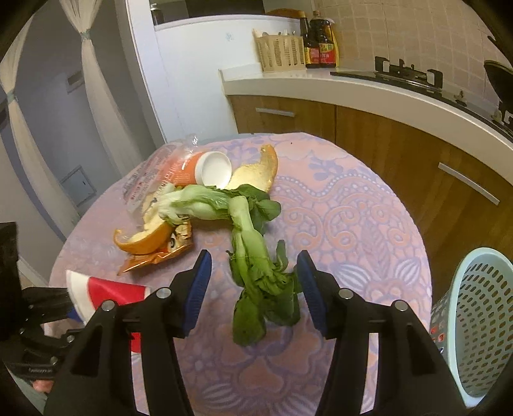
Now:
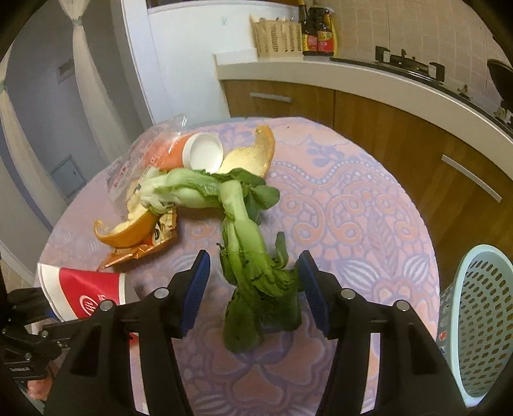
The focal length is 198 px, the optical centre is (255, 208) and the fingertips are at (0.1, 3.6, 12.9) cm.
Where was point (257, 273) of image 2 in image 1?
[260, 274]
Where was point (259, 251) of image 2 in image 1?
[262, 256]
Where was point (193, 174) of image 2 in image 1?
[205, 190]
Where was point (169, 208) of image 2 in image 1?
[184, 220]
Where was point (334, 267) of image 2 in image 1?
[330, 270]
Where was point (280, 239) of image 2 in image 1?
[280, 245]
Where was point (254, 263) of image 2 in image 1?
[257, 266]
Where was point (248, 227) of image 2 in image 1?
[253, 236]
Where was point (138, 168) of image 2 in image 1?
[153, 183]
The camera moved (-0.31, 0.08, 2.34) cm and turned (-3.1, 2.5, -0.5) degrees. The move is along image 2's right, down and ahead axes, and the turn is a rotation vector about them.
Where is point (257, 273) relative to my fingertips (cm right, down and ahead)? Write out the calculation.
In image 1: (260, 274)
Lens distortion: too large to triangulate
Estimated depth ≈ 11.8 cm
Right of the camera = (x − centre x) × depth ÷ focal length = (257 − 255) × 11.8 ÷ 198 = 0.1 cm
Down from the camera = (y − centre y) × depth ÷ focal length = (273 − 208) × 11.8 ÷ 198 = 3.9 cm
From the fingertips = (right, down, depth) − fingertips = (0.1, 3.9, 11.8) − (0.1, 3.6, 12.9) = (0.0, 0.3, -1.1) cm
Between the fingers? yes
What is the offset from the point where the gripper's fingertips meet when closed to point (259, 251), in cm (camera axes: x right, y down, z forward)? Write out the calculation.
In image 1: (262, 256)
Lens distortion: small
Corrected for the turn = (262, 256) rotated by (3.1, -2.5, 0.5) degrees = (253, 245)
Parallax in x = 253 − 259 = -6 px, too small to triangulate
Estimated depth ≈ 12.4 cm
Right of the camera = (x − centre x) × depth ÷ focal length = (259 − 255) × 12.4 ÷ 198 = 0.3 cm
Down from the camera = (y − centre y) × depth ÷ focal length = (251 − 208) × 12.4 ÷ 198 = 2.7 cm
From the fingertips = (right, down, depth) − fingertips = (0.3, 2.7, 12.4) − (0.1, 3.6, 12.9) = (0.2, -0.9, -0.5) cm
Between the fingers? maybe
